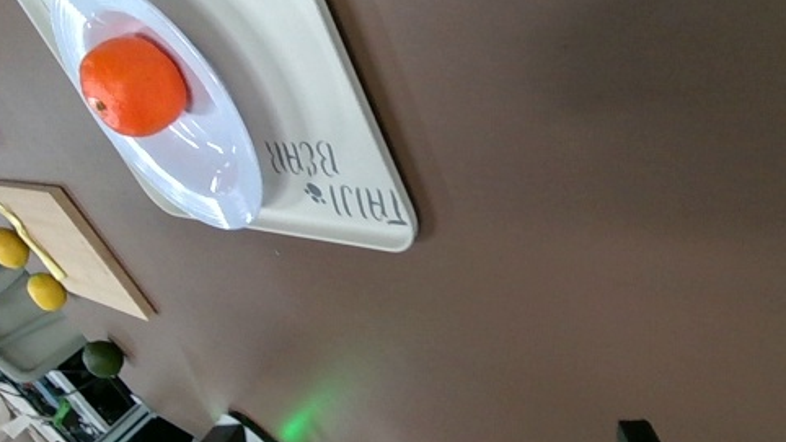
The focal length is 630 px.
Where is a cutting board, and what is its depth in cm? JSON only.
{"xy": [43, 207], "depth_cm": 92.8}
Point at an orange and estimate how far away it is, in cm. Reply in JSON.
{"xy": [134, 85], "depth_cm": 46.3}
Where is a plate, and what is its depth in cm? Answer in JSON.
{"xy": [199, 162], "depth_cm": 54.9}
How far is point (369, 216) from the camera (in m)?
0.471
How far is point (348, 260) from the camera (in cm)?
53.4
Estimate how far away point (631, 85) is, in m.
0.289
